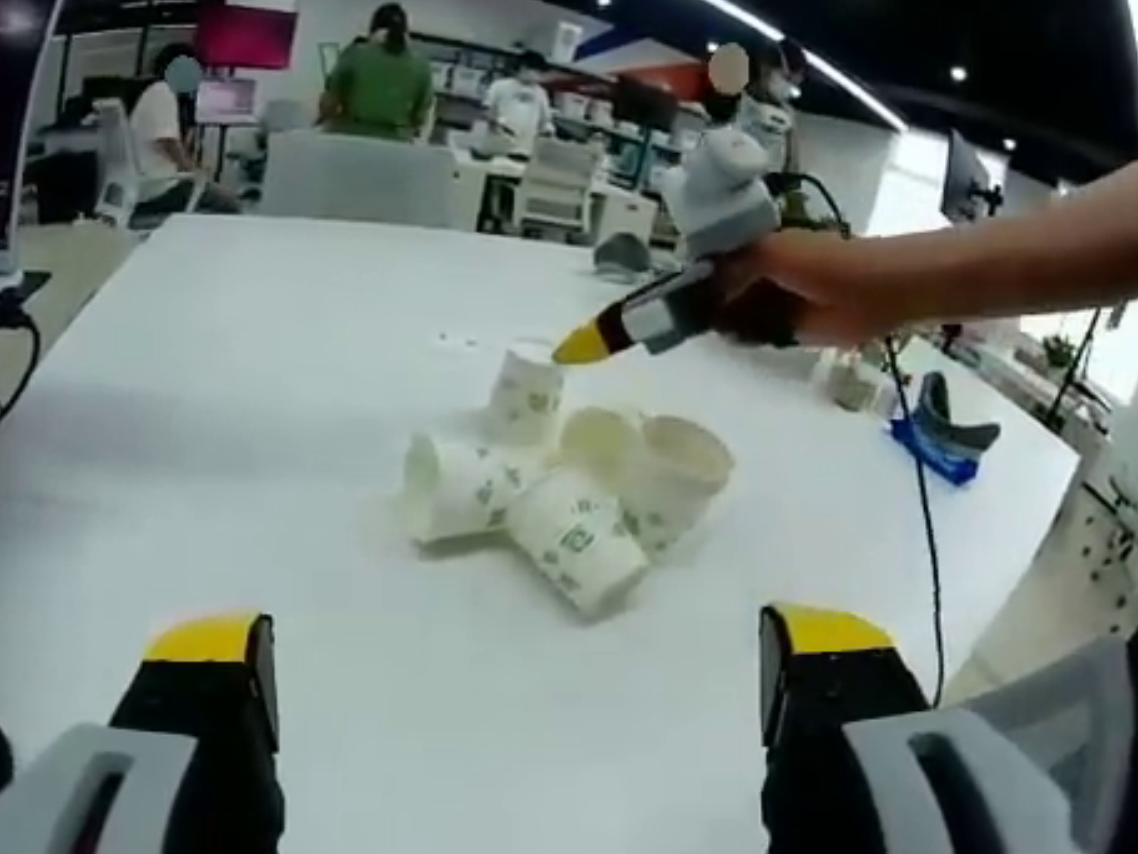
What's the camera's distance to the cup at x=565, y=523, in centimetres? 32.7 centimetres
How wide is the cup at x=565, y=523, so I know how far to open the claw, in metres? 0.067 metres
